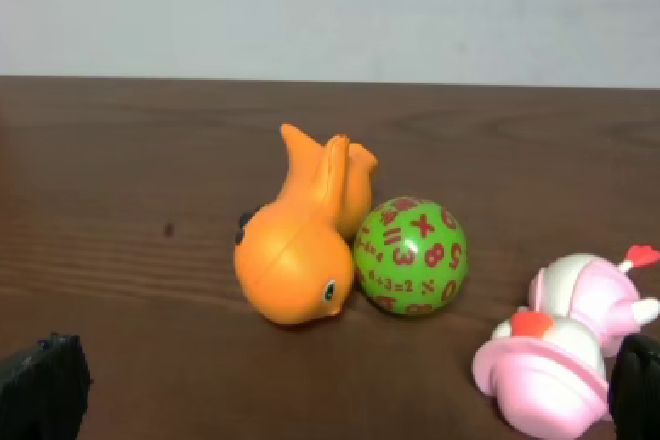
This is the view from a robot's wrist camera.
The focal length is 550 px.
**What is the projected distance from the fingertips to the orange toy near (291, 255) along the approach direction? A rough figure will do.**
roughly 17 cm

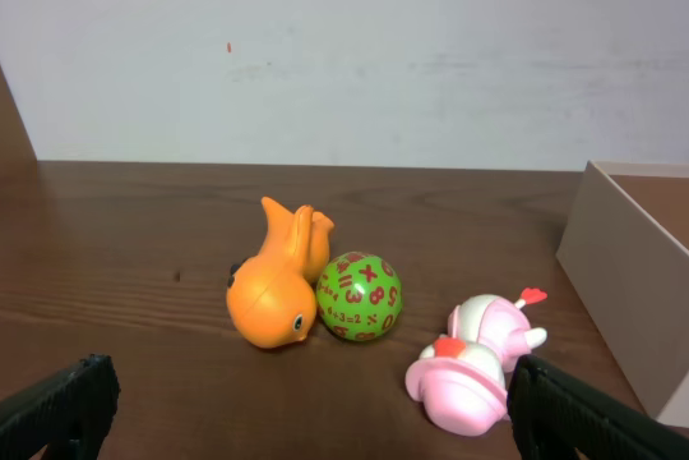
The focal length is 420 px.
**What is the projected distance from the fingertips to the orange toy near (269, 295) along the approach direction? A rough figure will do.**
roughly 17 cm

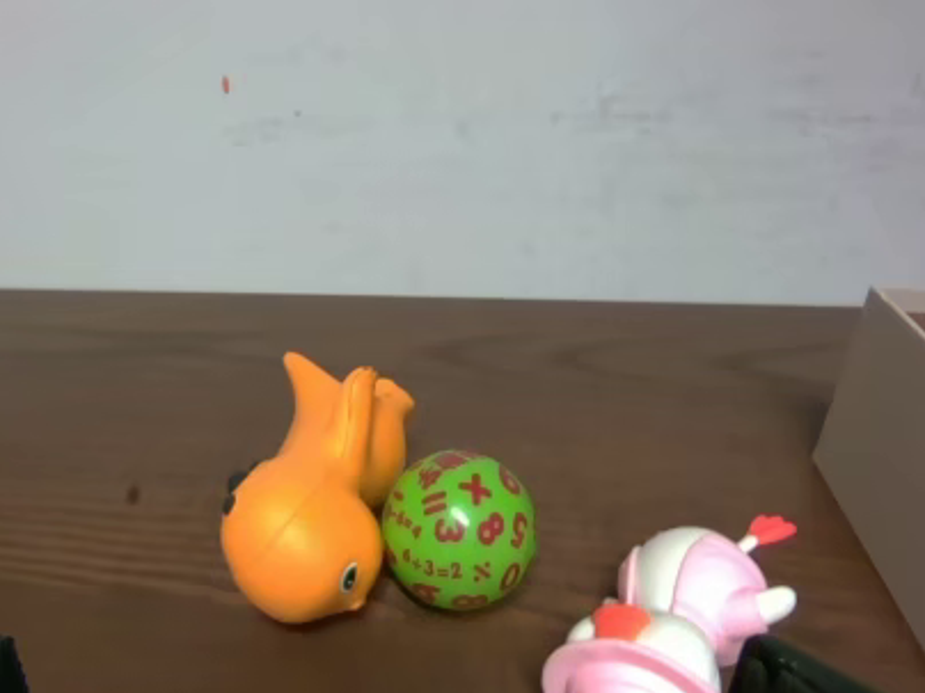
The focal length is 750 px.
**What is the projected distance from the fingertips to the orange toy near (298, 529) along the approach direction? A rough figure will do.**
roughly 17 cm

